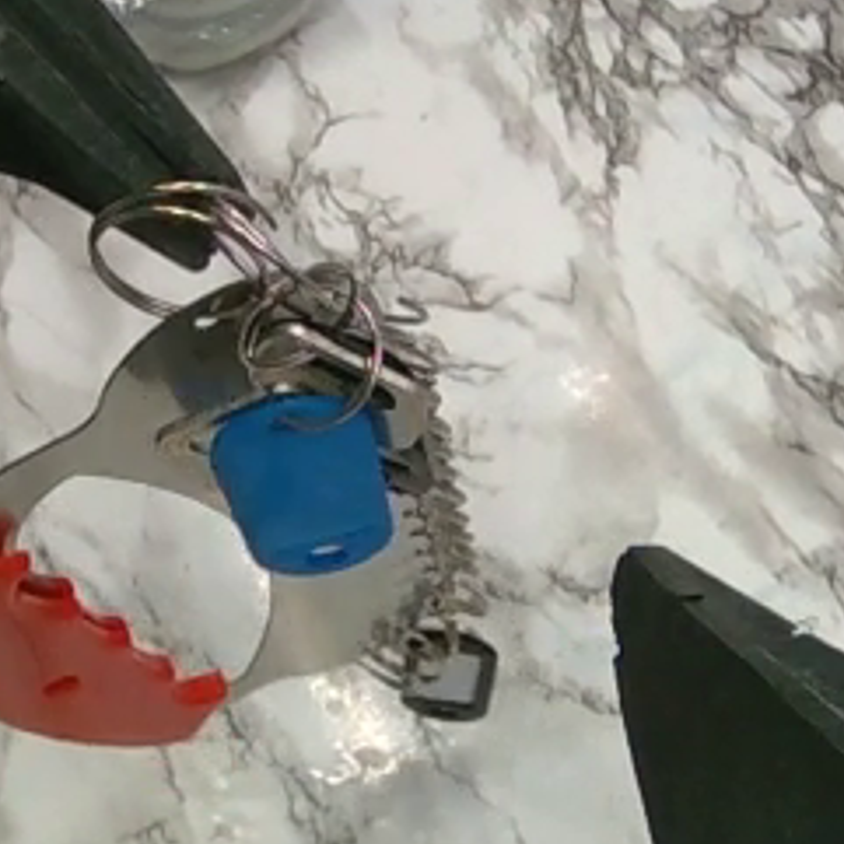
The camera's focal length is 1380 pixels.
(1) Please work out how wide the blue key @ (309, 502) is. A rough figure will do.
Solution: The blue key @ (309, 502) is approximately 2 cm in width.
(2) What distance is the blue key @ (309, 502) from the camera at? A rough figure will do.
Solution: From where the picture was taken, the blue key @ (309, 502) is about 18 cm away.
